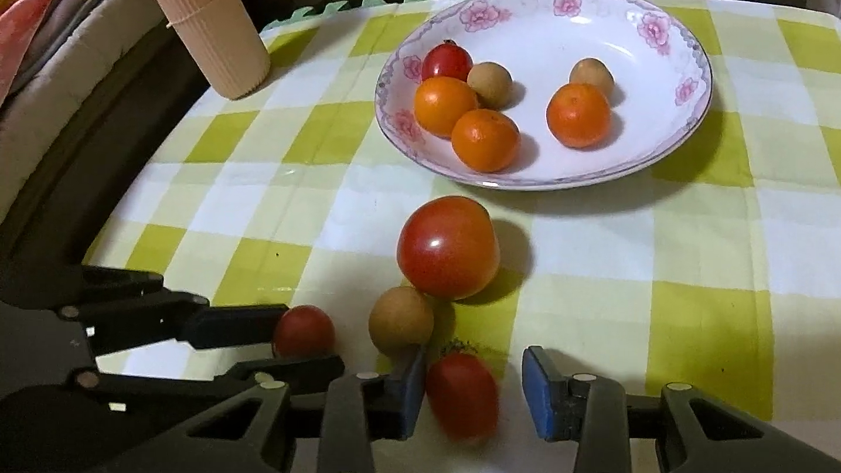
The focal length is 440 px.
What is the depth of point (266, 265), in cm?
22.5
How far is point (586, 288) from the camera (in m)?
0.18
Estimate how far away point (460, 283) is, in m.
0.17
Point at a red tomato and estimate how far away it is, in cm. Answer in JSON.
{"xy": [447, 245], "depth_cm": 16.5}
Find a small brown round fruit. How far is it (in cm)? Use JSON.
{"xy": [490, 78], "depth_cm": 22.6}
